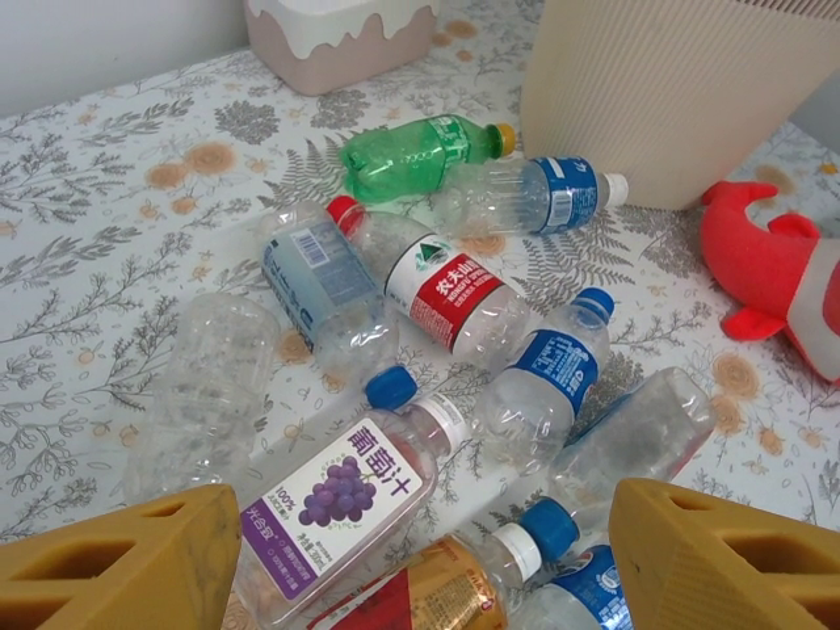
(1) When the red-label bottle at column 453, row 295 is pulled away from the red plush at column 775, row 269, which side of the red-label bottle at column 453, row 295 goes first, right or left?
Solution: left
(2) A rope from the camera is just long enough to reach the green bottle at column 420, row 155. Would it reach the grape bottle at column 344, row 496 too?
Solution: yes
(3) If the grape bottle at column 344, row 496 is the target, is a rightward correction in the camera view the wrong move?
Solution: yes
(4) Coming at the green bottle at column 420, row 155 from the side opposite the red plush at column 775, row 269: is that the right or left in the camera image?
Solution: left
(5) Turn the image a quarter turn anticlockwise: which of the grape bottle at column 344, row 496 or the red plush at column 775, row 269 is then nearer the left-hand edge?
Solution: the red plush
